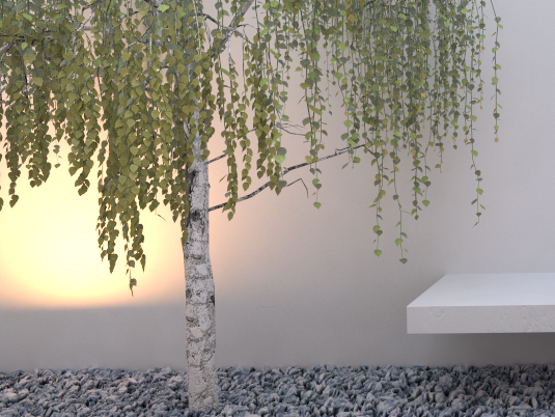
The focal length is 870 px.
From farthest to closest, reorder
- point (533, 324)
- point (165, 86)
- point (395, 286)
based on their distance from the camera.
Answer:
1. point (395, 286)
2. point (533, 324)
3. point (165, 86)

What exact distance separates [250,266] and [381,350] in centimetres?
70

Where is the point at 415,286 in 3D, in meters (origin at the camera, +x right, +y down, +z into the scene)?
(0.58, 0.35, 3.90)

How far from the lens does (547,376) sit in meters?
3.51

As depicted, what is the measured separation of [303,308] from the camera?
4103mm

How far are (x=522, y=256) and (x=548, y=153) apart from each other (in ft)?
1.54

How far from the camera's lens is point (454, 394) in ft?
11.2

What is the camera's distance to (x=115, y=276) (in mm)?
4415

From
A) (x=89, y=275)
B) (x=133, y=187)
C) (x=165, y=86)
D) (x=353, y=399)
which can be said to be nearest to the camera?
(x=133, y=187)

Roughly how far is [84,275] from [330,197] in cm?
118

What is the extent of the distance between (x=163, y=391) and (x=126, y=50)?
1.84m

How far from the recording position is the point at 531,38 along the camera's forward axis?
11.9ft

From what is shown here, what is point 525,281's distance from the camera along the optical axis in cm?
351

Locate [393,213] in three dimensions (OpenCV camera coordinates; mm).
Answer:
(481, 20, 3911)

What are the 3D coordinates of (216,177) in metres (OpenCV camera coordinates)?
(-0.25, -0.13, 4.20)

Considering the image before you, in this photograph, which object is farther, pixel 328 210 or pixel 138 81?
pixel 328 210

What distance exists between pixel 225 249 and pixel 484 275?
1174 mm

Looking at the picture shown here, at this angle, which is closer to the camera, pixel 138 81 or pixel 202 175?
pixel 138 81

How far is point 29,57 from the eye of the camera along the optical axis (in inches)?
110

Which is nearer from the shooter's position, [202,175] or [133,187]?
[133,187]

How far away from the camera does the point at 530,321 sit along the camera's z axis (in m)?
3.05

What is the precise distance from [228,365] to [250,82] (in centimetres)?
195

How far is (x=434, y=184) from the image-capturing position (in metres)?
3.83
